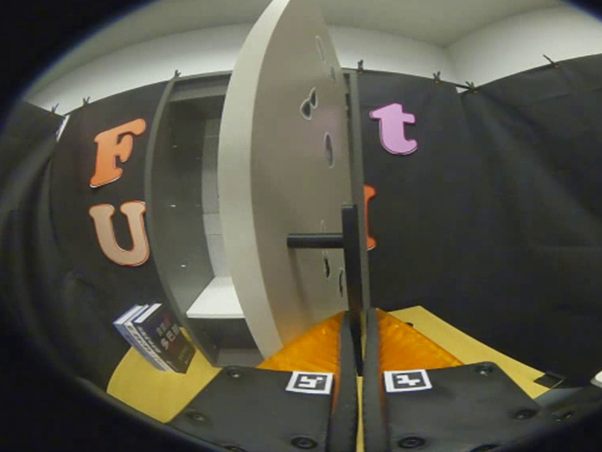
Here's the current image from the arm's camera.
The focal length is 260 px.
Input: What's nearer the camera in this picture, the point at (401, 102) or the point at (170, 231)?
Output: the point at (170, 231)
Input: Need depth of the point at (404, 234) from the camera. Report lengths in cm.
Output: 100.7 centimeters
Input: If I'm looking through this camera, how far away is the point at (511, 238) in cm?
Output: 85.9 centimeters
